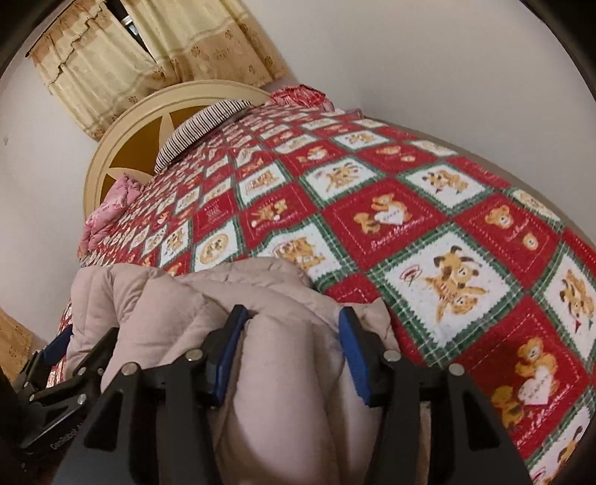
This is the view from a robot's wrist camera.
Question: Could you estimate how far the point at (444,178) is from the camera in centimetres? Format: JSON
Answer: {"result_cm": 19.8}

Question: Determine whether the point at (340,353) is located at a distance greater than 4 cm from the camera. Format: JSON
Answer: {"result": true}

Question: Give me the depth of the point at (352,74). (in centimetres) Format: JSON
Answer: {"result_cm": 115.5}

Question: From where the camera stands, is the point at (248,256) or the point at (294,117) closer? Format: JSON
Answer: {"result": "point at (248,256)"}

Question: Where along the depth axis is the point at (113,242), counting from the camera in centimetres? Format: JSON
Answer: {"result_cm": 73.4}

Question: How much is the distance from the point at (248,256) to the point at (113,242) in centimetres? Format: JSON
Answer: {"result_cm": 84.8}

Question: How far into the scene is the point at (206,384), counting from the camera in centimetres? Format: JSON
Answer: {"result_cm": 6.4}

